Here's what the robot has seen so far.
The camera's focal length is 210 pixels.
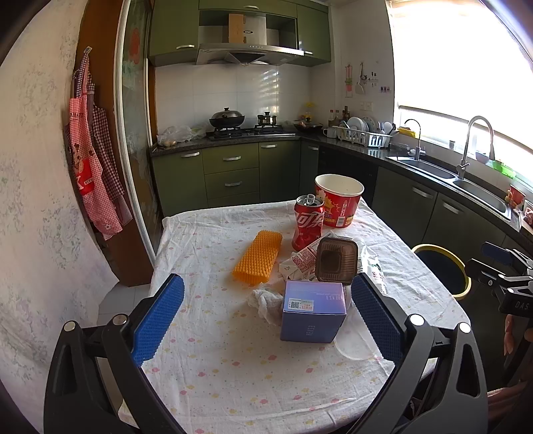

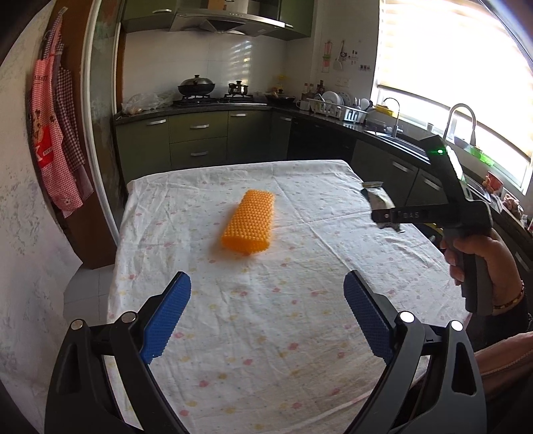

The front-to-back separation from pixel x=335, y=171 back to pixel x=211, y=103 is thirty-three inches.
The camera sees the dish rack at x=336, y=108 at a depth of fifty-one inches.
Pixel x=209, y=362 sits six inches from the camera.
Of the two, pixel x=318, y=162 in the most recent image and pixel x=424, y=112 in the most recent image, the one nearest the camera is pixel x=318, y=162 in the most recent image.
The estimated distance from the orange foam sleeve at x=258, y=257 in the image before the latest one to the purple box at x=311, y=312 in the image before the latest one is seven inches.
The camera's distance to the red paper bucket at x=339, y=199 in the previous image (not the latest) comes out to eighteen inches.
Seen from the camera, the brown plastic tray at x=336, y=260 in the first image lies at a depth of twelve inches.
